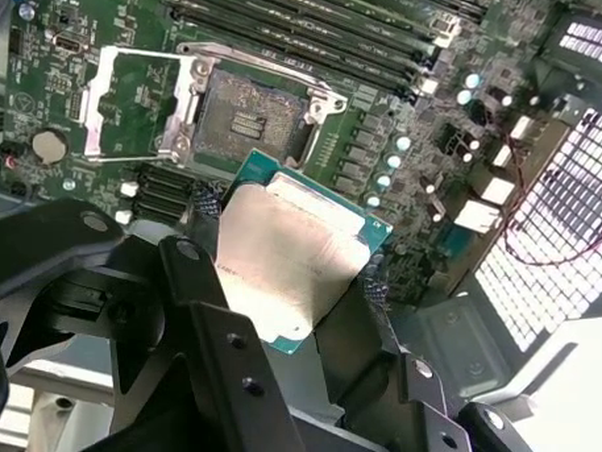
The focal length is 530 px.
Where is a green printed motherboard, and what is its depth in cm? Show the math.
Pixel: (372, 84)
Edges: (5, 142), (498, 142)
Size in the image = 498 - 5 = 493 px
Physical size ≈ 30.2 cm
Depth = focal length × physical size / size in the image = 530 × 30.2 / 493 = 32.5 cm
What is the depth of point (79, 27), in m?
0.287
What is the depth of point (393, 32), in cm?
28.2
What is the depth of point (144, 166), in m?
0.331
